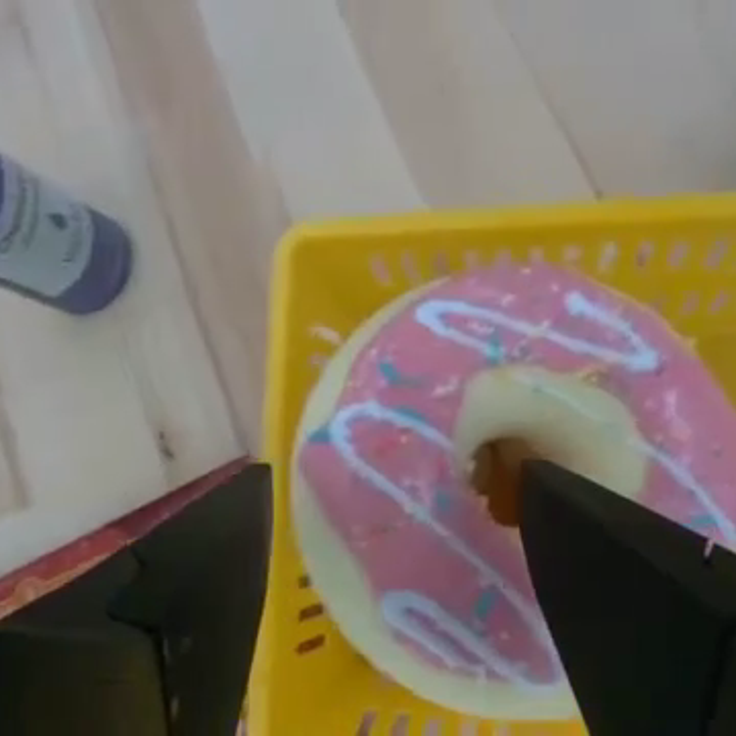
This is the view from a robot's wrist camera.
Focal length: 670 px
Input: Which way should the end effector shift to line up with the pink-iced donut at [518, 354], left or right?
Output: Right
Input: I want to know how far the pink-iced donut is from the camera. Round it.
Output: Approx. 5 inches
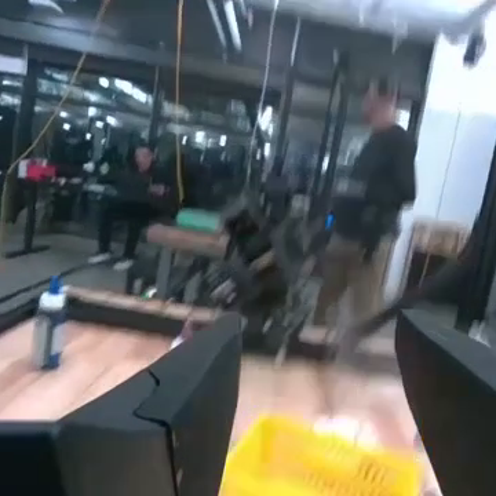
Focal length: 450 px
Input: I want to know how far the basket at [288, 460] is from the camera. Round it.
Output: Approx. 17 inches
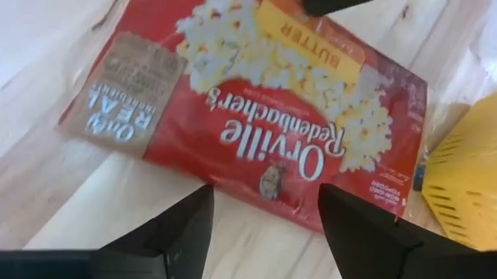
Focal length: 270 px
Input: I want to know how far the packet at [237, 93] is from the camera. Round it.
Output: Approx. 4 inches
